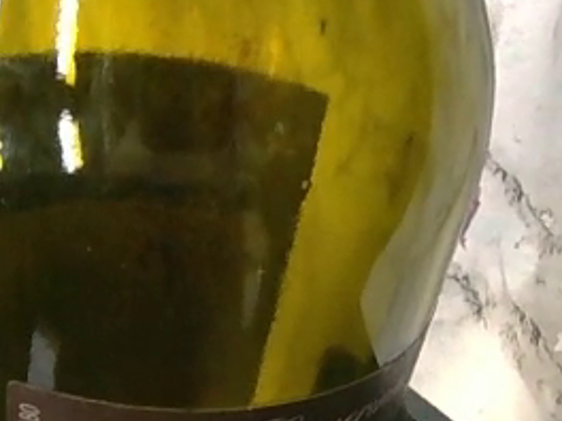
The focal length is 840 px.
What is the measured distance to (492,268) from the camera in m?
0.256

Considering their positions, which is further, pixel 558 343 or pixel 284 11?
pixel 558 343

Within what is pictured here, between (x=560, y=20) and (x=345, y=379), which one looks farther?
(x=560, y=20)

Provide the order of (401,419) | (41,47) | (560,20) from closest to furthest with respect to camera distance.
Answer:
(41,47) < (401,419) < (560,20)

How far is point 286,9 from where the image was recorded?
7.3 centimetres

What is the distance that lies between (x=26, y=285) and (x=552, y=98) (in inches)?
7.68

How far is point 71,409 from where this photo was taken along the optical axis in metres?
0.077

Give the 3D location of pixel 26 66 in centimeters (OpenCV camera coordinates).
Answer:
(-2.2, -1.2, 7.0)

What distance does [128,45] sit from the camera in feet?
0.229

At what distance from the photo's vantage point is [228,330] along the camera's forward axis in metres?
0.077

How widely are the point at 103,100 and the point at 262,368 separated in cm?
3.0

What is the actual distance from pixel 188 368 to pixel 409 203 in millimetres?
27

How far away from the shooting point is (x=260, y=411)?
81 millimetres

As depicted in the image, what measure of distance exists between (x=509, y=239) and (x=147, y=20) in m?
0.198

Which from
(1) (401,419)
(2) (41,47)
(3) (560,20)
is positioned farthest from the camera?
(3) (560,20)

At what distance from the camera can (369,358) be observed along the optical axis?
0.089 m

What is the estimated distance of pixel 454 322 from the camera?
265 mm

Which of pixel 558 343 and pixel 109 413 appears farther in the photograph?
pixel 558 343

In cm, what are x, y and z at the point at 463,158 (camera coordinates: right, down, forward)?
(1.8, -0.5, 9.0)

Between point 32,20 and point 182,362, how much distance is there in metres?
0.033

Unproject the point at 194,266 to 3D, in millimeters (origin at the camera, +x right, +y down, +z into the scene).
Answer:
(-8, 5, 74)

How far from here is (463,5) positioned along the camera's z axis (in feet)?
0.289
